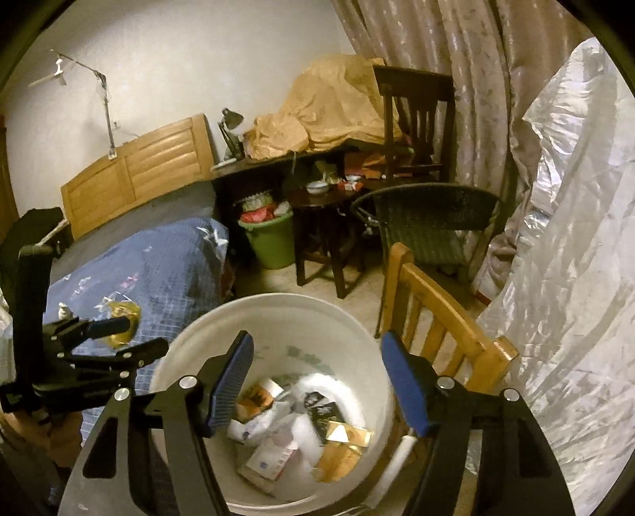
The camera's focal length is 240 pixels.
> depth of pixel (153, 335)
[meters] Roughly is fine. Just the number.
0.3
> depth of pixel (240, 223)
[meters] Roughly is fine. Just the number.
1.3
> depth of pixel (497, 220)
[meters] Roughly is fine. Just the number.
0.8
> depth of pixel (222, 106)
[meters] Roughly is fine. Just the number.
1.5
